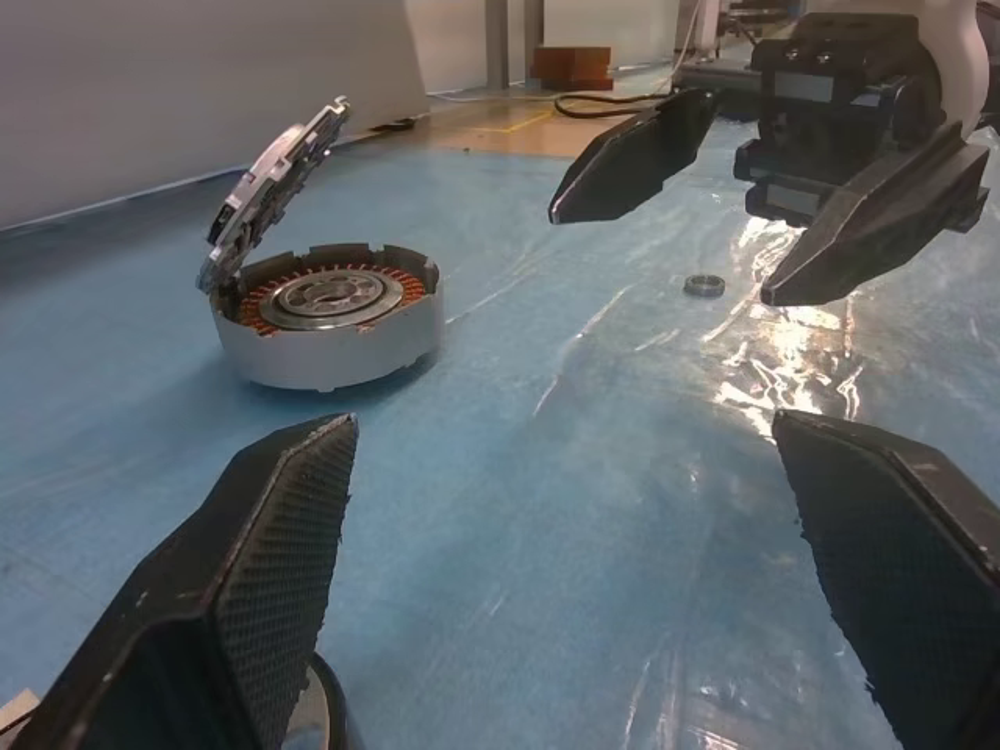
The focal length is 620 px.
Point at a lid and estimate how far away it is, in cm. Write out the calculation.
Location: (278, 172)
Edge pixels: (197, 285), (329, 105)
Apparent size = √((329 − 197)² + (285 − 105)²) = 223 px
Actual size ≈ 8.2 cm
Distance = focal length × actual size / apparent size = 620 × 8.2 / 223 = 22.8 cm
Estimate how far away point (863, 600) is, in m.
0.079
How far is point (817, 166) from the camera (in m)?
0.193
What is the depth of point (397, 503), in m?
0.191
